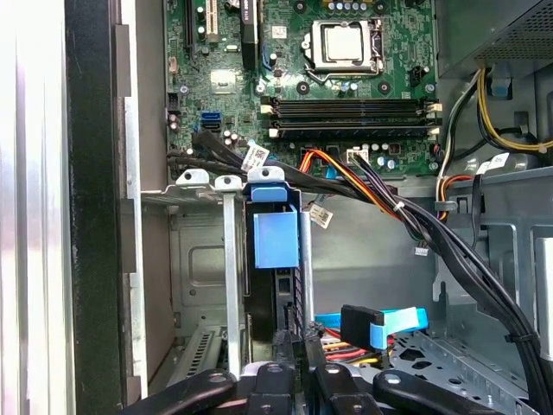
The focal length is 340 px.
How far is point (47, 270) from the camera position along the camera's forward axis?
0.31 m

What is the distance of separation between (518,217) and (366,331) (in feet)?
0.56

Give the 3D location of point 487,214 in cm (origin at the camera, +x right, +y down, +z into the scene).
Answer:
(15.8, 0.3, 25.4)

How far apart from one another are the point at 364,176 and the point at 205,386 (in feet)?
0.68

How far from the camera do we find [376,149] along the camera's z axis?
301 mm

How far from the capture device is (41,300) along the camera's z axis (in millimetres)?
306

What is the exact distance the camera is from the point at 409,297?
33.0 centimetres

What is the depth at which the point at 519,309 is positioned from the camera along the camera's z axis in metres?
0.20

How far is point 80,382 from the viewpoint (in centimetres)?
13.8

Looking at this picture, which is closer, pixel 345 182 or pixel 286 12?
pixel 345 182

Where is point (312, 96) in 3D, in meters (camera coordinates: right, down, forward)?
(0.032, -0.104, 0.308)

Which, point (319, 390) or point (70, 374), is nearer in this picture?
point (319, 390)

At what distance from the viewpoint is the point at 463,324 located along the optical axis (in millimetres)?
292

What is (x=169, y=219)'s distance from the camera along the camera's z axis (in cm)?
30.9

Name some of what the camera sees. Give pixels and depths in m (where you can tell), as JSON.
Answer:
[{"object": "disk", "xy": [275, 290], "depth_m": 0.167}, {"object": "blue data cable", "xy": [397, 321]}]

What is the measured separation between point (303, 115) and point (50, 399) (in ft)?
1.13

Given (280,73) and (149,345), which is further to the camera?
(280,73)

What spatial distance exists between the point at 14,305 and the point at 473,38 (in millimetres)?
458
